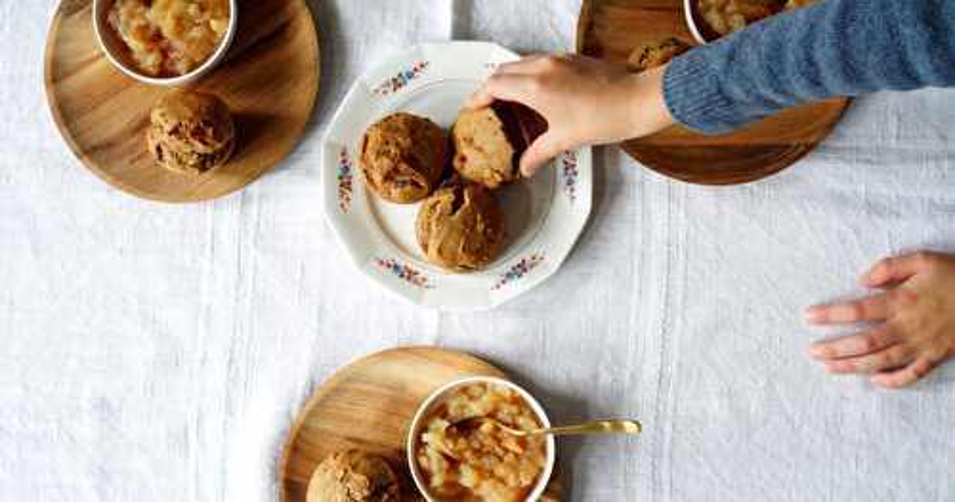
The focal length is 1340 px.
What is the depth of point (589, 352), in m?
1.034
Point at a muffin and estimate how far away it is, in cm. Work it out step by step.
Pixel: (493, 142)
Edges: (459, 172), (533, 111)
Span in the image = √((533 − 459)² + (172 − 111)²) = 96 px
Real span ≈ 7.1 cm
Distance = focal length × real span ÷ span in the image = 1340 × 7.1 ÷ 96 = 99.1 cm
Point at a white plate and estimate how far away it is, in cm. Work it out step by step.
Pixel: (394, 224)
Edges: (352, 86), (535, 285)
Span in the image = √((535 − 352)² + (285 − 86)²) = 270 px
Real span ≈ 20.5 cm
Distance = focal length × real span ÷ span in the image = 1340 × 20.5 ÷ 270 = 101.7 cm
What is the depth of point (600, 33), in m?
1.025
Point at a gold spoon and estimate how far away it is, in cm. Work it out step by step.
Pixel: (556, 430)
Edges: (451, 426), (642, 428)
Span in the image = √((642 − 451)² + (428 − 426)²) = 191 px
Real span ≈ 14.3 cm
Distance = focal length × real span ÷ span in the image = 1340 × 14.3 ÷ 191 = 100.3 cm
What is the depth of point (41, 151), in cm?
105.1
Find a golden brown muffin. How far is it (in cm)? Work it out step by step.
Pixel: (403, 157)
Edges: (382, 197), (424, 119)
Span in the image = √((424 − 382)² + (197 − 119)²) = 89 px
Real span ≈ 6.5 cm
Distance = focal length × real span ÷ span in the image = 1340 × 6.5 ÷ 89 = 97.9 cm
